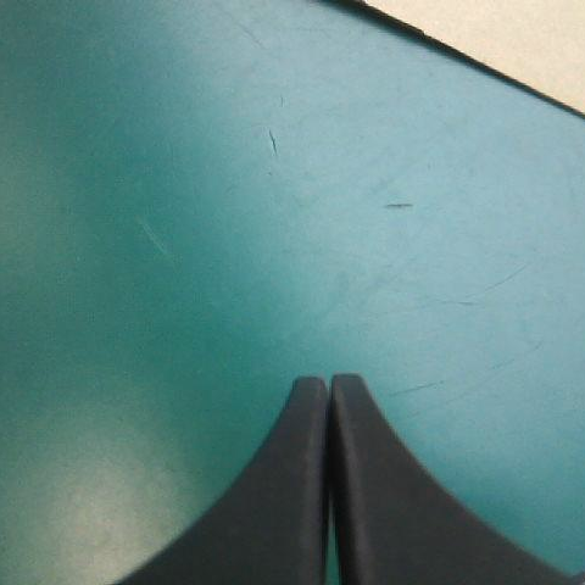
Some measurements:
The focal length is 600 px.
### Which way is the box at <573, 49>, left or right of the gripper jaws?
Right for the box at <573, 49>.

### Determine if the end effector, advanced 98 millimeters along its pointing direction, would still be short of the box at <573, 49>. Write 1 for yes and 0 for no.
1

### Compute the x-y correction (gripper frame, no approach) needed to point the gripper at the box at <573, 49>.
Shift 92 millimeters right and 66 millimeters up.

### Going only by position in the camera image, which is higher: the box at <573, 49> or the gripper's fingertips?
The box at <573, 49> is higher in the camera image.

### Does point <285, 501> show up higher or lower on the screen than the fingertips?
In the frame, point <285, 501> appears lower than the fingertips.

